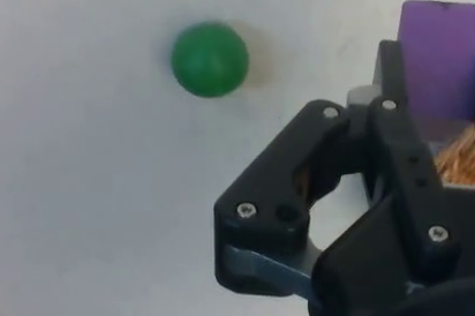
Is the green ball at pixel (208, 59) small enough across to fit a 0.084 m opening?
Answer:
Yes.
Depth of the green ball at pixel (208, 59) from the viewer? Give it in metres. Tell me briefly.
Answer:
0.392 m, roughly.
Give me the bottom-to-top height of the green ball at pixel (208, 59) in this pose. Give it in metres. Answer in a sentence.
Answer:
I'd say 0.040 m.
